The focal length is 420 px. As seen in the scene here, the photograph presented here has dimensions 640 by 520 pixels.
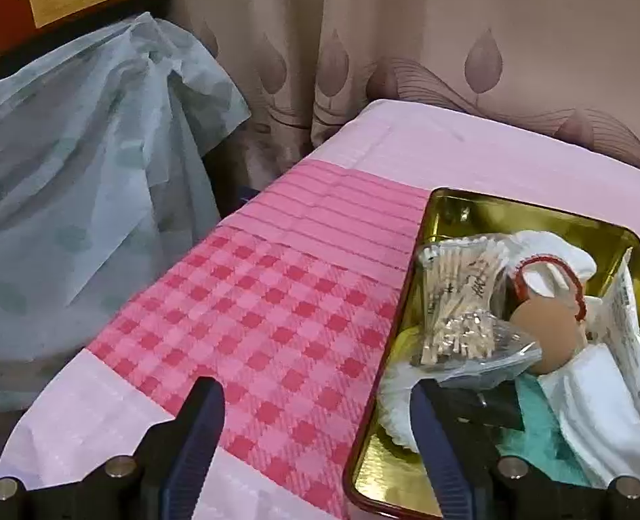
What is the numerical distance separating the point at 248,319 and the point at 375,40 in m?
0.449

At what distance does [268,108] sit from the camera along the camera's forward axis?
601 mm

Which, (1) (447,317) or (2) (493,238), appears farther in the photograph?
(2) (493,238)

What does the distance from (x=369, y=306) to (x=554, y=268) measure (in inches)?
5.02

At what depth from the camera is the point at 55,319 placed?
1.940 feet

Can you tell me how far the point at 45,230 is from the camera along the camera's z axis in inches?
22.51

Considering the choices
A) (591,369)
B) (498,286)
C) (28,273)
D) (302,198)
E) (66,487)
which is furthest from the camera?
(28,273)

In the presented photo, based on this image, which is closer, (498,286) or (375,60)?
(498,286)

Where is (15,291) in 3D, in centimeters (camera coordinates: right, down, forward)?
(-49.0, 4.6, 53.8)

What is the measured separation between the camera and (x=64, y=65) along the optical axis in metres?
0.507

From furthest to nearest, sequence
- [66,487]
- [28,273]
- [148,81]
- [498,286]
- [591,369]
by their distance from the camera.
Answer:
[148,81] > [28,273] > [498,286] > [591,369] > [66,487]

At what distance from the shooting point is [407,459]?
7.78 inches

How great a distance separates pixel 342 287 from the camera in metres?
0.300

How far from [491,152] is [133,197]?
0.546 meters

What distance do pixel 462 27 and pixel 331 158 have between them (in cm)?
25.9

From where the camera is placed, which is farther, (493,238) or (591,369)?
(493,238)

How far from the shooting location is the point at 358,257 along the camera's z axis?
0.322 metres

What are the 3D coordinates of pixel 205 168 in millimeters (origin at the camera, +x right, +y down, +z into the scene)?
(-260, -209, 904)

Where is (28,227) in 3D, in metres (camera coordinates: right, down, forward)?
(-0.467, -0.056, 0.549)

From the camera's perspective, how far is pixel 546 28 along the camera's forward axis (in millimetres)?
396

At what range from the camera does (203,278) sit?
312mm

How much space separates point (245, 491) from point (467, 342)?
138mm

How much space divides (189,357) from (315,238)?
0.142 metres
